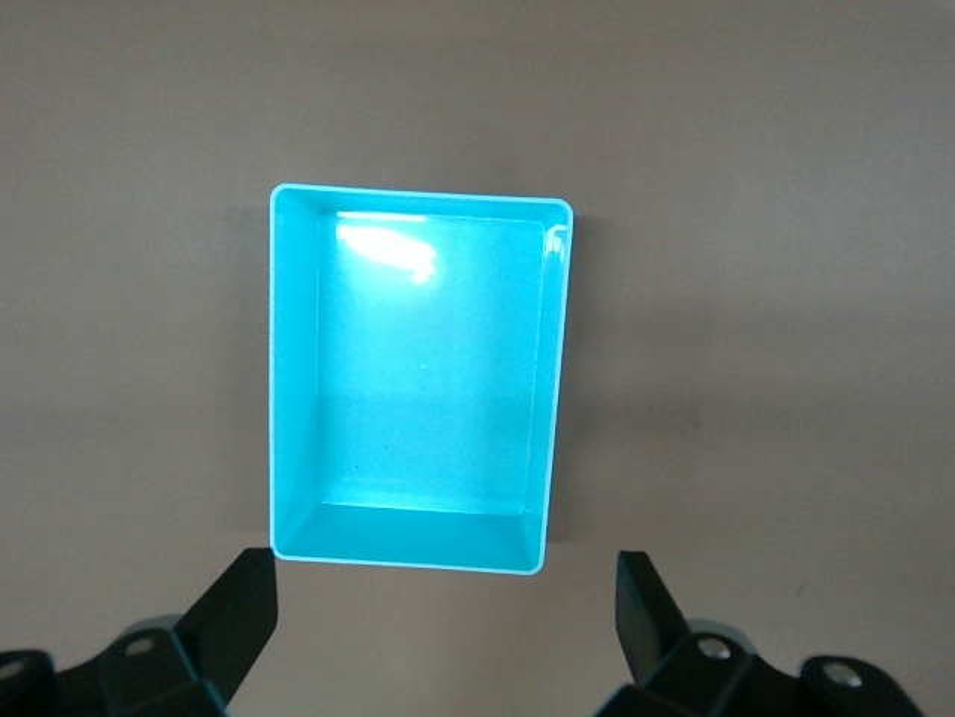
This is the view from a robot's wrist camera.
the blue container seen at [420, 305] relative offset (hand frame)	Left 5.2 cm / up 8.5 cm / forward 41.6 cm
